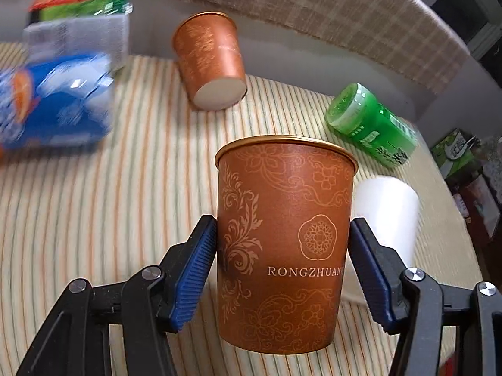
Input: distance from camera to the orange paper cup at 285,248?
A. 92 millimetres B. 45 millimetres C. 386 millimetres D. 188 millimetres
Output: A
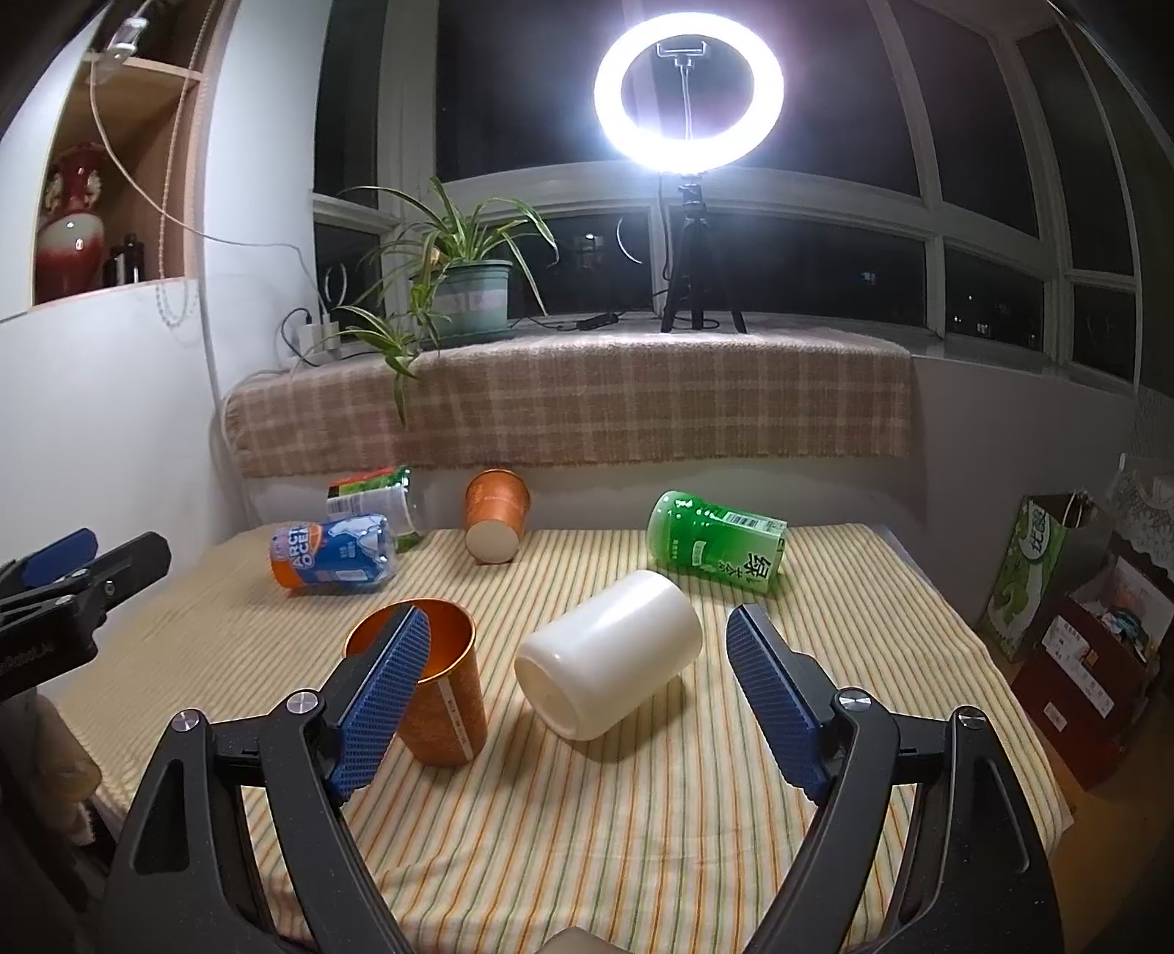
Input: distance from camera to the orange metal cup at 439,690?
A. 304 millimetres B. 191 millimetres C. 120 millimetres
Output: B
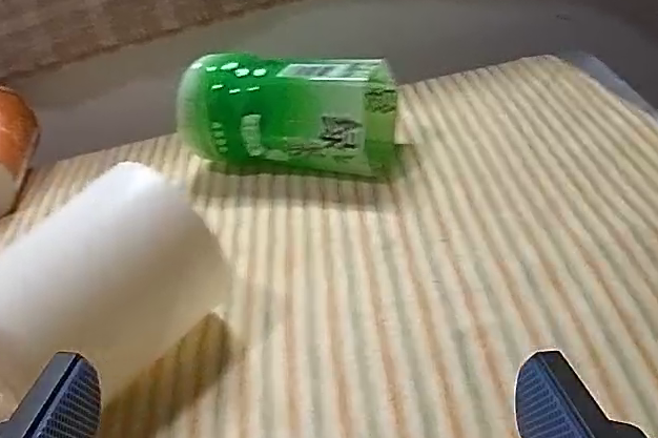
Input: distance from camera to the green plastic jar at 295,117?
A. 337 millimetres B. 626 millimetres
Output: A
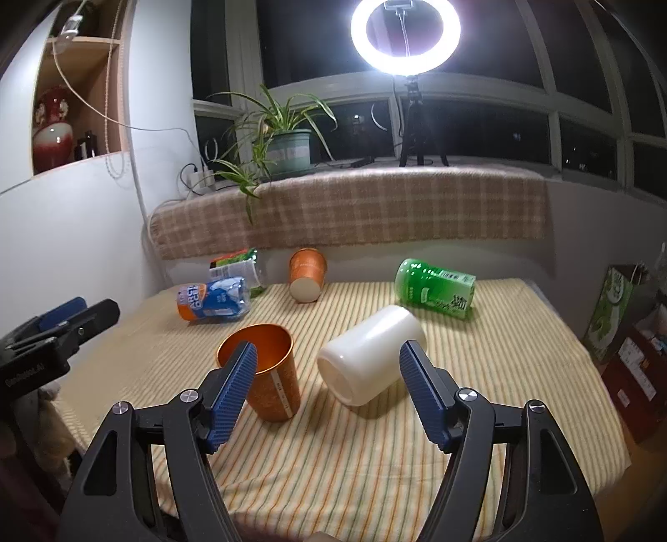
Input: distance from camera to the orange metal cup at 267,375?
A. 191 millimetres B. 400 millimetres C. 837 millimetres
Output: A
